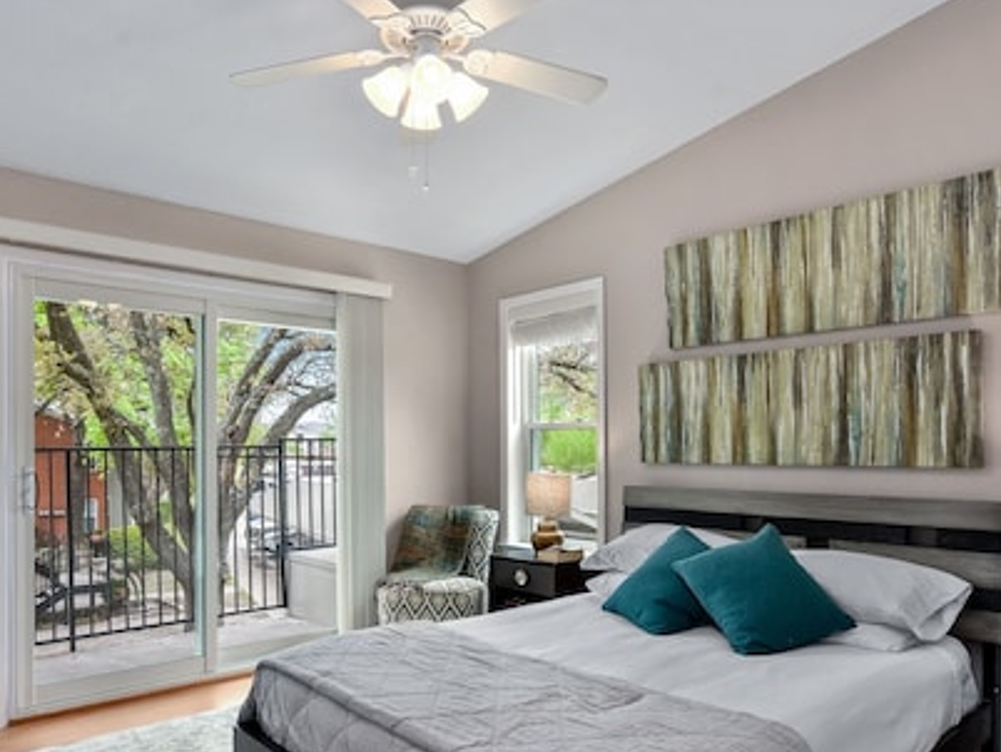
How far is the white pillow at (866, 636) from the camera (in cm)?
262.1
